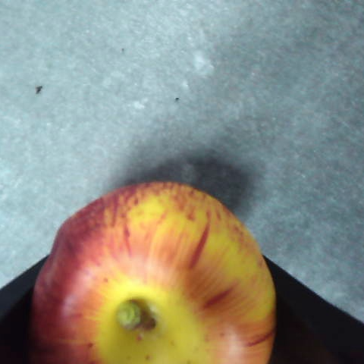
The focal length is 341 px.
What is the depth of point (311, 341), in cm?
7.0
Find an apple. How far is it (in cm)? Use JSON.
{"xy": [152, 280], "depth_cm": 7.7}
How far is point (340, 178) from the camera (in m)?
0.14
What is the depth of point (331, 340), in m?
0.07
